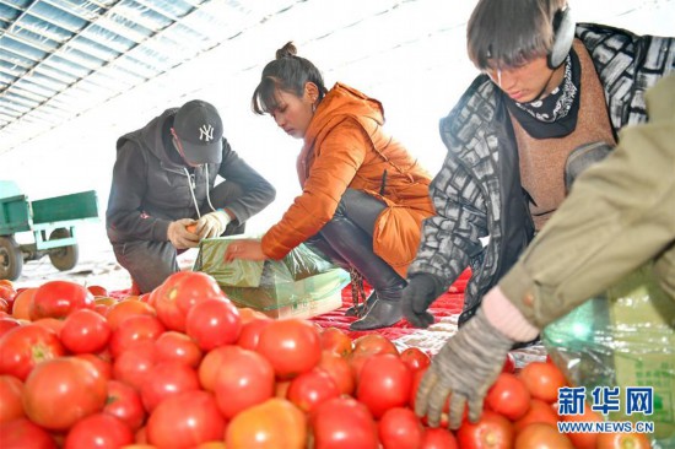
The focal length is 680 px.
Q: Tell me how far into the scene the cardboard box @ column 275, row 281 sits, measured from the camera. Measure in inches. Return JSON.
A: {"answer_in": 89.4}
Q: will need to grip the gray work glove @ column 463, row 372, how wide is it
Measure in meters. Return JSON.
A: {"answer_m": 0.104}
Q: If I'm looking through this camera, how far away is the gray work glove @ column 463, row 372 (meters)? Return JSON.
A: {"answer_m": 1.151}
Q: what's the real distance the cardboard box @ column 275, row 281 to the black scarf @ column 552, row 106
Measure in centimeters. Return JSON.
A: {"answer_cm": 108.7}
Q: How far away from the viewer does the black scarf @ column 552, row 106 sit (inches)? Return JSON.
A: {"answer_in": 62.6}
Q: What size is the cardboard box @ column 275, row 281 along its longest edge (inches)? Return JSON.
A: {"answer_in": 20.1}
